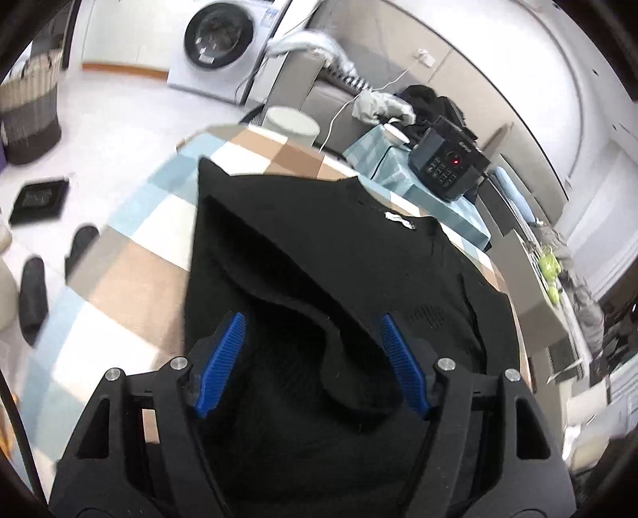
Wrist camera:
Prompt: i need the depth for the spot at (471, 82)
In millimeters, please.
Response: 1421 millimeters

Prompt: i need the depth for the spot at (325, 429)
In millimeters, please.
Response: 135 millimeters

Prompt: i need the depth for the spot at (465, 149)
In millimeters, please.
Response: 610 millimeters

